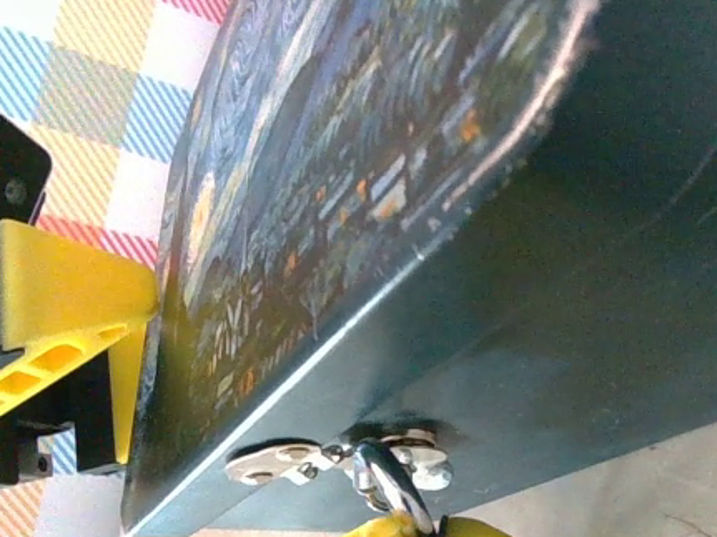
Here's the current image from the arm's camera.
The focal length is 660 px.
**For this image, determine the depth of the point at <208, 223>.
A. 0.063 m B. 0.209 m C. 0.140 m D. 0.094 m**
C

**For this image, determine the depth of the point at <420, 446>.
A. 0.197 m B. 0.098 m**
B

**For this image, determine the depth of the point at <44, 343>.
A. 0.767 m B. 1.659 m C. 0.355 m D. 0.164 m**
D

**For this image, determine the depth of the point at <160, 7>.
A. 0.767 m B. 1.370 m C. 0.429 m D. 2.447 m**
A

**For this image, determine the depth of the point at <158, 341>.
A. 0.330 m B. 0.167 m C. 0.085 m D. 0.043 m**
B

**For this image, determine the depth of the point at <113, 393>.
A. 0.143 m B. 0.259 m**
B

